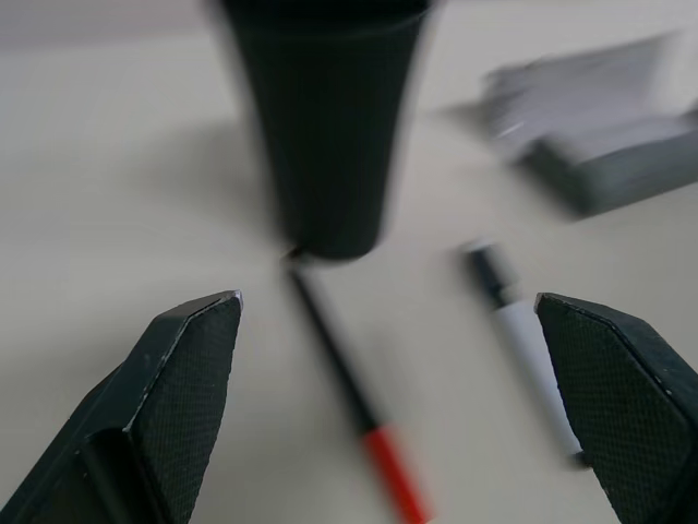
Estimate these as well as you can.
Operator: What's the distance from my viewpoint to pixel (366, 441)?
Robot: Roughly 15.5 centimeters.
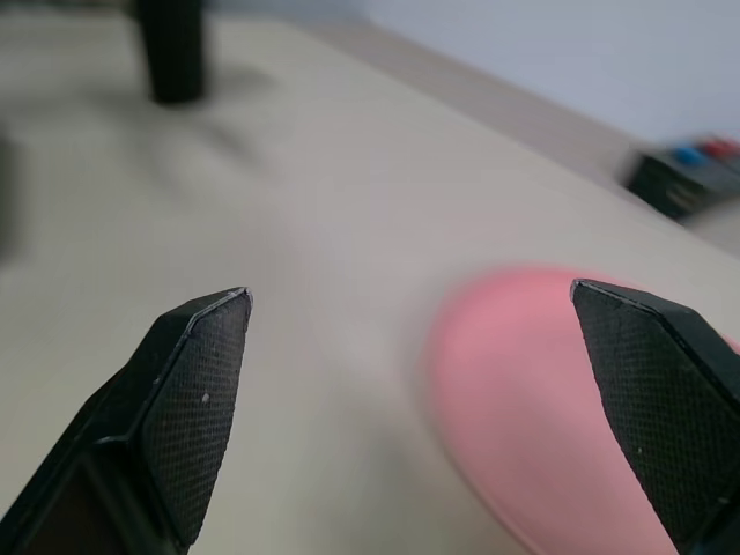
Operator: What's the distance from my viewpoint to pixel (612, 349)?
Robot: Roughly 8.5 centimeters.
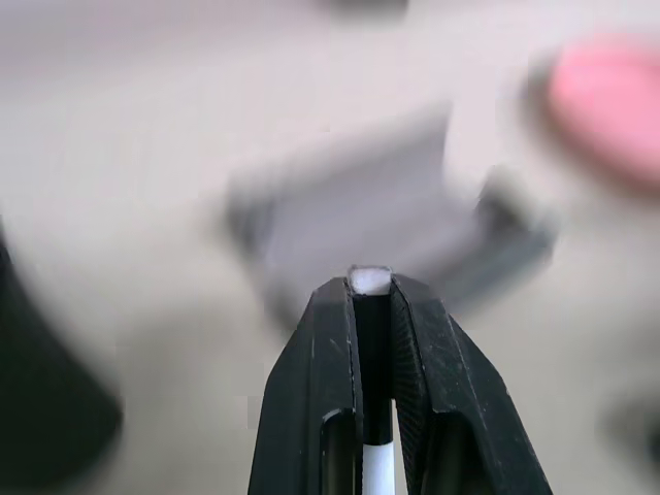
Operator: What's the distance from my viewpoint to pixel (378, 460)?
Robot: Roughly 8.9 centimeters.
